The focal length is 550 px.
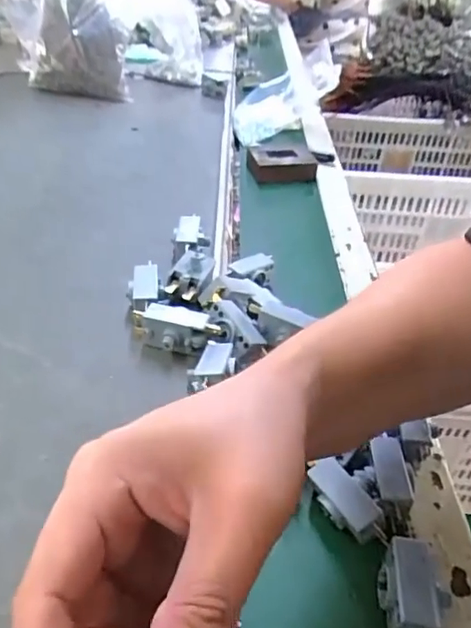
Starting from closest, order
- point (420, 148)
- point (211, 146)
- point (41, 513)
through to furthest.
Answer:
1. point (41, 513)
2. point (211, 146)
3. point (420, 148)

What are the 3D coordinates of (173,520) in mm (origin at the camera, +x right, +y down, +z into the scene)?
(-19, 62, 164)

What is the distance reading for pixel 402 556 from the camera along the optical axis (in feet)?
1.01

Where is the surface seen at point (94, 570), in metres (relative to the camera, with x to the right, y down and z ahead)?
(-0.039, 0.071, 0.149)

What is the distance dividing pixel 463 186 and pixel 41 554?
1.11 meters

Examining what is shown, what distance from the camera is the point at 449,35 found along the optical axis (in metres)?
2.44

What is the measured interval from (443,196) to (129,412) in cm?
92.8

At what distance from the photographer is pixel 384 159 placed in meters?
1.41

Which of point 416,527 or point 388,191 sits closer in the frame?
point 416,527

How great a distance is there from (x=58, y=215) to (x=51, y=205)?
0.02 metres

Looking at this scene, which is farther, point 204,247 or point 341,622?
point 204,247

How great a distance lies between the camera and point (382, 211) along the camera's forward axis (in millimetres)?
1124

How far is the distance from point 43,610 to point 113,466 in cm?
4.1

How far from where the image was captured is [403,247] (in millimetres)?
1149

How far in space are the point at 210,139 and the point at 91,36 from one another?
0.24 m

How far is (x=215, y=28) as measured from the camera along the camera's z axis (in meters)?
1.21

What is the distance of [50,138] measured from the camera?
2.201ft

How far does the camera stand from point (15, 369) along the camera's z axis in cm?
38.3

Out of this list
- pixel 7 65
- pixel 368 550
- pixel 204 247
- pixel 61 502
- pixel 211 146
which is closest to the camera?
pixel 61 502

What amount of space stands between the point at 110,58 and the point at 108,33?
0.107ft

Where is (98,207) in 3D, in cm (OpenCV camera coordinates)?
(-14.9, -11.5, 58.5)

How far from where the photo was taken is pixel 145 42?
1.04m

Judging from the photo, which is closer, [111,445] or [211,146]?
[111,445]
